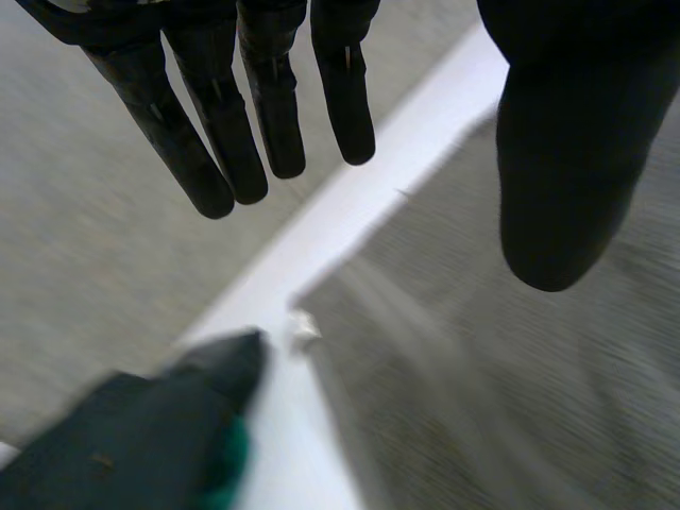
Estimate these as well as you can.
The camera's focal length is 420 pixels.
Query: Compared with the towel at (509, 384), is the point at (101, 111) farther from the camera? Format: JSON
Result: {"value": true}
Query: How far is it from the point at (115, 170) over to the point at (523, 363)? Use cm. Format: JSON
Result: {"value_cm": 60}
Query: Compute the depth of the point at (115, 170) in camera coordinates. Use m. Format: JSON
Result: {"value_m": 0.60}
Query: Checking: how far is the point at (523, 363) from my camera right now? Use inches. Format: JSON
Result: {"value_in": 9}
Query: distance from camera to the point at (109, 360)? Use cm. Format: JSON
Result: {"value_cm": 64}
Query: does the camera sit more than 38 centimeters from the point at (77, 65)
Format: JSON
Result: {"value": true}
